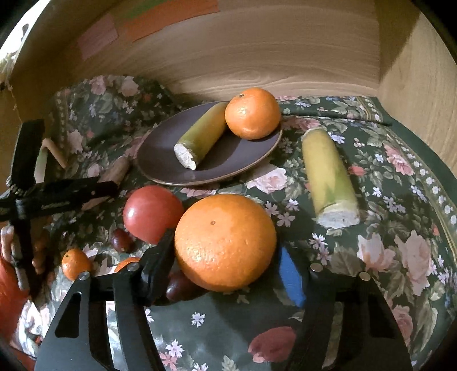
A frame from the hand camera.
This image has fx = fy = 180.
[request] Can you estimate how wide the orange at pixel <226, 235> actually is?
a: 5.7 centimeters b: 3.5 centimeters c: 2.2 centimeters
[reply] a
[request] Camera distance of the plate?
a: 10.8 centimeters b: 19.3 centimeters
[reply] b
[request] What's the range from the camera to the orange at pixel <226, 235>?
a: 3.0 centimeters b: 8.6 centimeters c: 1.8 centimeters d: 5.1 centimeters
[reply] b
